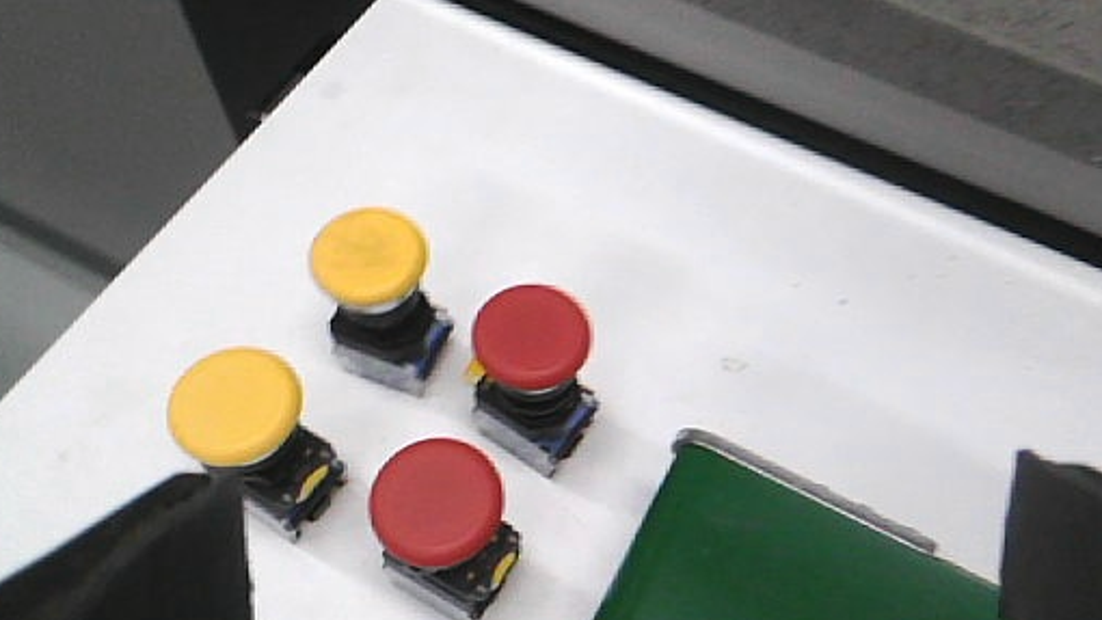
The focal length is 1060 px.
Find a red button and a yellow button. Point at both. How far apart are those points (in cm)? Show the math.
Red button: at (439, 493), depth ≈ 30.5 cm
Yellow button: at (238, 400), depth ≈ 31.8 cm
Difference across the image ≈ 6.7 cm
Depth difference = 31.8 - 30.5 = 1.3 cm
Straight-line distance = sqrt(difference across the image^2 + depth difference^2) = sqrt(6.7^2 + 1.3^2) = 6.8 cm
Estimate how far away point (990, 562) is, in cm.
37.6
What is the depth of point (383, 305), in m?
0.345
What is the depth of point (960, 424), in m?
0.404
